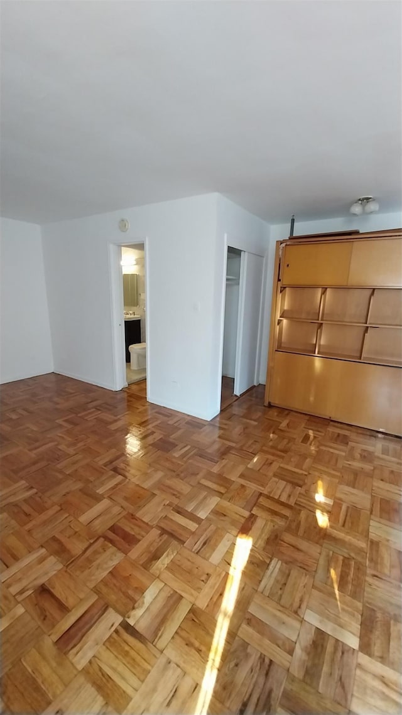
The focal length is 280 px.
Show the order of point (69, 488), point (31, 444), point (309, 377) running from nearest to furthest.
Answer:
point (69, 488)
point (31, 444)
point (309, 377)

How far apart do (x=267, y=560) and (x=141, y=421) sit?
196 centimetres

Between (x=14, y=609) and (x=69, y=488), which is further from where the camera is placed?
(x=69, y=488)

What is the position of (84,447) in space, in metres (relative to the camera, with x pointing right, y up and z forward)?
(-1.10, -0.86, 2.64)

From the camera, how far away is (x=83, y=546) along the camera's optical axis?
1.64 meters

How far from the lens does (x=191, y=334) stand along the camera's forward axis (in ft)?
10.4

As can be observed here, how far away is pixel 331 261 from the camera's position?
3.07 meters

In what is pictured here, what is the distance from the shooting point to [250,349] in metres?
4.11

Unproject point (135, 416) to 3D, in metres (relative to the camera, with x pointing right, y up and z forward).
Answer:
(-0.77, -0.70, 3.30)

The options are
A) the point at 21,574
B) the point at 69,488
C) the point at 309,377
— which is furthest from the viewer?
the point at 309,377

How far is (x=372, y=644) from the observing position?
1.22m

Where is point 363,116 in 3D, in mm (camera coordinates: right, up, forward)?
(877, 1303, 1509)

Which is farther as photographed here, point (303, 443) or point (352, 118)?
point (303, 443)

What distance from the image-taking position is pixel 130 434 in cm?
288

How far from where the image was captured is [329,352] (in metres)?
3.37

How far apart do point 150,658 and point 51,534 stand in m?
0.92

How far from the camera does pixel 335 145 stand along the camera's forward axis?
180 cm

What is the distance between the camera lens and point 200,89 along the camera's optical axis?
1333mm

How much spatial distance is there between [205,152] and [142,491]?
247cm

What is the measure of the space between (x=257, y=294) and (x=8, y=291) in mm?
3757

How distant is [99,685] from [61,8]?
8.07 feet

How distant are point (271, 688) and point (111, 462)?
174cm

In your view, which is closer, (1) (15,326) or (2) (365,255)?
(2) (365,255)
